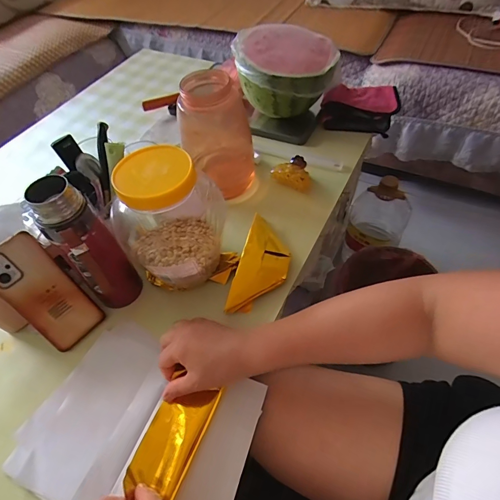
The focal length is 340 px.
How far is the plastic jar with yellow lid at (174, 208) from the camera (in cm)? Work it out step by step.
Edge pixels: (167, 144), (168, 286)
Physical span ~ 20.0 cm
Span in the image = sqrt((168 - 167)**2 + (286 - 144)**2) = 142 px
Depth = focal length * physical span / span in the image = 340 * 20.0 / 142 = 47.9 cm
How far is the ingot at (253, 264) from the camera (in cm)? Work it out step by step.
Edge pixels: (259, 214), (227, 313)
Physical span ~ 16.2 cm
Span in the image = sqrt((259 - 227)**2 + (313 - 214)**2) = 104 px
Depth = focal length * physical span / span in the image = 340 * 16.2 / 104 = 53.0 cm
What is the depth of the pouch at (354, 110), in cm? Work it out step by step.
Edge pixels: (322, 99), (400, 110)
Physical span ~ 17.4 cm
Span in the image = sqrt((400 - 322)**2 + (110 - 99)**2) = 79 px
Depth = focal length * physical span / span in the image = 340 * 17.4 / 79 = 74.9 cm
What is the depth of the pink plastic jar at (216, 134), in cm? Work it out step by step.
Edge pixels: (202, 69), (228, 200)
Physical span ~ 22.7 cm
Span in the image = sqrt((228 - 202)**2 + (200 - 69)**2) = 134 px
Depth = focal length * physical span / span in the image = 340 * 22.7 / 134 = 57.6 cm
